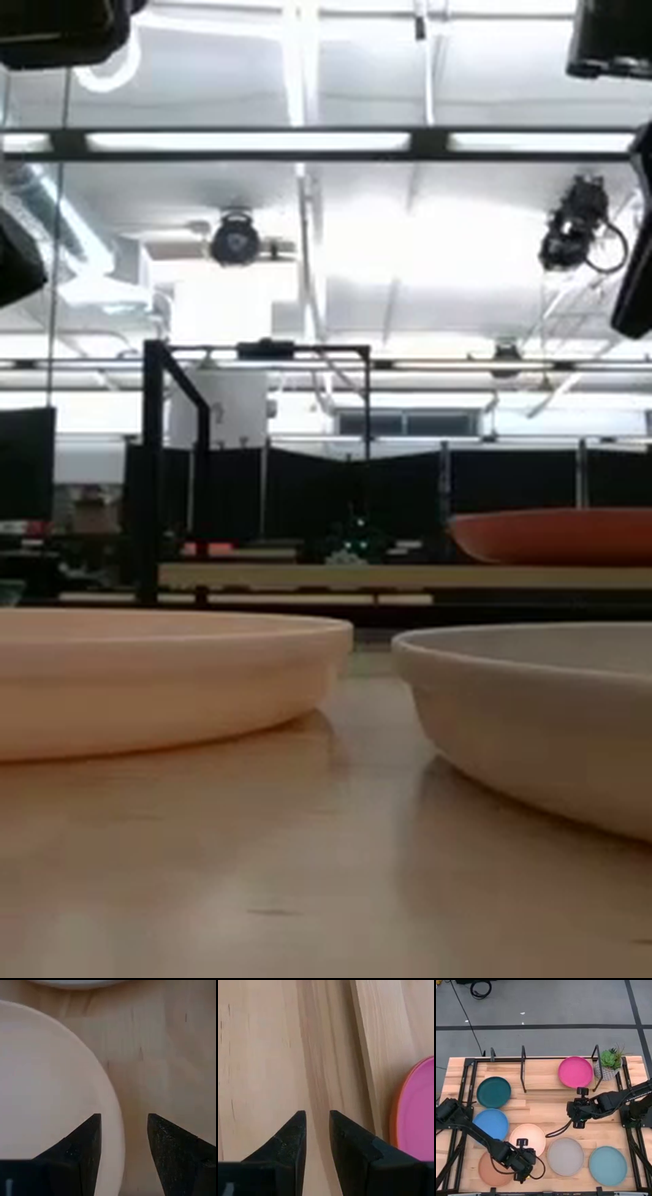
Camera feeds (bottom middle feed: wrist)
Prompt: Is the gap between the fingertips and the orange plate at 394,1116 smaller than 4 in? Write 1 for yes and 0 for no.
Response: 0

